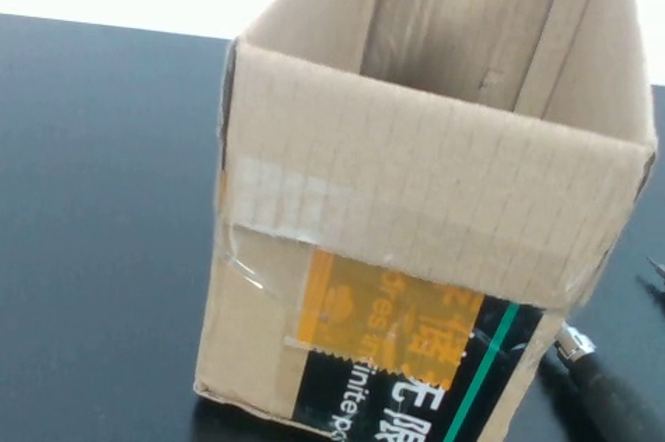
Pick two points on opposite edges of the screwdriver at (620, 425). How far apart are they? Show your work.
Actual span ≈ 1.8 cm
Opposite edges: (605, 440), (644, 404)
Span in pixels = sqrt((644 - 605)^2 + (440 - 404)^2) = 53 px
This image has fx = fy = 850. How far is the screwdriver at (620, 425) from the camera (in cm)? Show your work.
Depth = focal length * actual span / span in pixels = 850 * 1.8 / 53 = 28.9 cm
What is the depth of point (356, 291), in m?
0.251
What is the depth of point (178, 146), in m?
0.435
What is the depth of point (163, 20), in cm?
55.0
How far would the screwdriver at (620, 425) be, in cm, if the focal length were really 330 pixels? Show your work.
Depth = focal length * actual span / span in pixels = 330 * 1.8 / 53 = 11.2 cm
